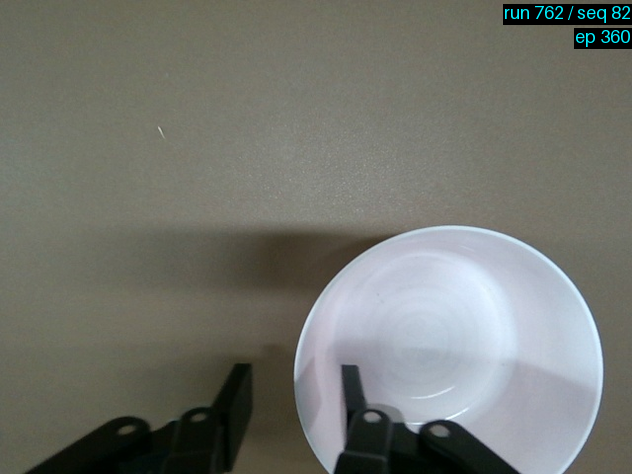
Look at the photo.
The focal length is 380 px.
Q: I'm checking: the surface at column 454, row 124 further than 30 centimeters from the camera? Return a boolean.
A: False
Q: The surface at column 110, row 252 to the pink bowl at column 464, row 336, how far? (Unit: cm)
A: 17.4 centimeters or so.
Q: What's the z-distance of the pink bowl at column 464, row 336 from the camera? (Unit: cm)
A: Roughly 18.3 centimeters.
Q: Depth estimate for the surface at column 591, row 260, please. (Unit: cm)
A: I'd estimate 17.9 centimeters.
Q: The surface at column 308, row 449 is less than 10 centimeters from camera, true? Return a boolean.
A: False
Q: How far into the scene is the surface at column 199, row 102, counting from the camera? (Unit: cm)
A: Close to 17.4 centimeters.
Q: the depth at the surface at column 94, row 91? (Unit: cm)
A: 17.3 centimeters or so.
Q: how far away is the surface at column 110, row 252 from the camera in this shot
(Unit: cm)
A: I'd say 18.1 centimeters.
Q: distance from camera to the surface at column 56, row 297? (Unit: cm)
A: That's 18.3 centimeters.
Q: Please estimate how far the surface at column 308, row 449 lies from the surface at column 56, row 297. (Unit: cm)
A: They're about 14.4 centimeters apart.
